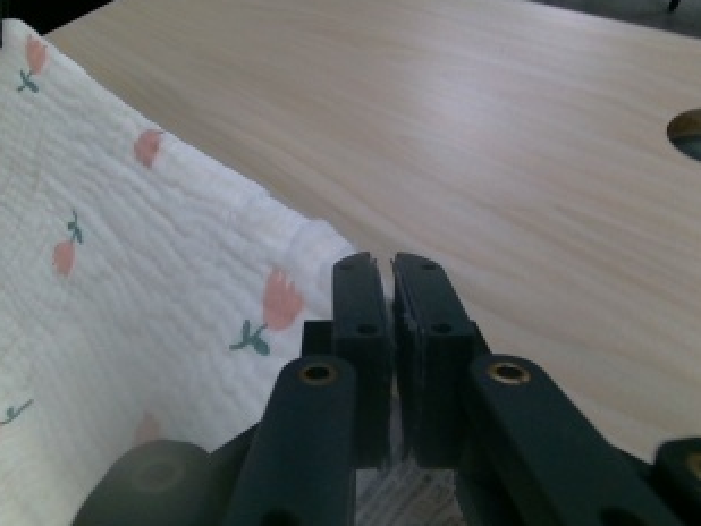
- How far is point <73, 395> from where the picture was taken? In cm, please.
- approximately 19.6 centimetres
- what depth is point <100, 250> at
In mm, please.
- approximately 198 millimetres
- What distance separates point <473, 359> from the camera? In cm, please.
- approximately 7.6 centimetres
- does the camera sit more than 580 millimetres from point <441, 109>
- no
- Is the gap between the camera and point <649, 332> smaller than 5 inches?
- no
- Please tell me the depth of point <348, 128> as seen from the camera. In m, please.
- approximately 0.304 metres
